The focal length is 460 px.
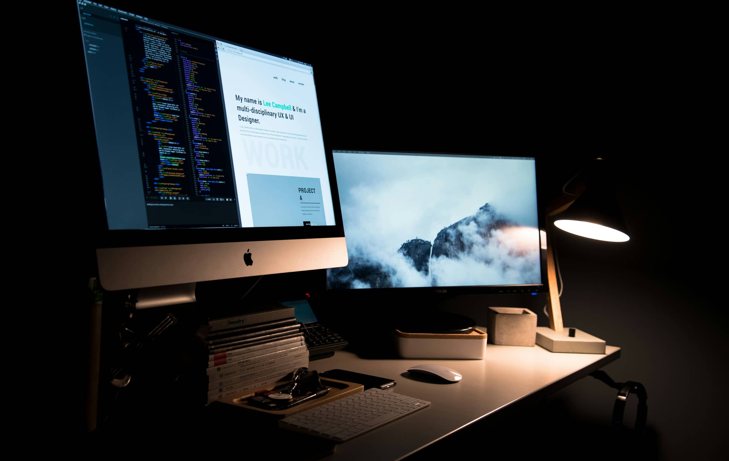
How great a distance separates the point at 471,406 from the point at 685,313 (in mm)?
1137

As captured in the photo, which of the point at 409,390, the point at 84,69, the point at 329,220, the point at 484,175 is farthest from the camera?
the point at 484,175

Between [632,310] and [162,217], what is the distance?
5.07 feet

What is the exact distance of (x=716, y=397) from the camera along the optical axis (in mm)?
1461

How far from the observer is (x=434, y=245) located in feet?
4.27

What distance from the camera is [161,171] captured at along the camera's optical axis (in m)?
0.75

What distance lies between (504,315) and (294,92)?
2.70 feet

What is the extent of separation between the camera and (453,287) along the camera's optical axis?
4.26 feet

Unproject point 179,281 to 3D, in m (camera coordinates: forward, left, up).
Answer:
(0.73, 0.30, -0.08)

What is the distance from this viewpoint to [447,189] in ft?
4.36

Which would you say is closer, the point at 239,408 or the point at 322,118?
the point at 239,408

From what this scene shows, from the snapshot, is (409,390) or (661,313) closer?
(409,390)

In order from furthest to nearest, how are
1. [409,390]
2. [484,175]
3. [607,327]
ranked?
[607,327] → [484,175] → [409,390]

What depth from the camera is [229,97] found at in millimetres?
878

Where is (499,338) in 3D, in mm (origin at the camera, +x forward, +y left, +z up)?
(1294, -382, -308)

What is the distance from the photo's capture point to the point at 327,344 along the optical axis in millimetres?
1040

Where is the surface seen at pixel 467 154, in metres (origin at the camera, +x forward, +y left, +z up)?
(1.35, -0.30, 0.23)

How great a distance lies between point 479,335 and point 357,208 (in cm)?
46

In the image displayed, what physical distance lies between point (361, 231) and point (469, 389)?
1.72 ft

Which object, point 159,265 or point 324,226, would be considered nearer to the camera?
point 159,265

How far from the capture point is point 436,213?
1315 mm

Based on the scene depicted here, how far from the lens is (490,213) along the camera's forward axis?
53.4 inches

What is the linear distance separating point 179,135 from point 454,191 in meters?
0.80
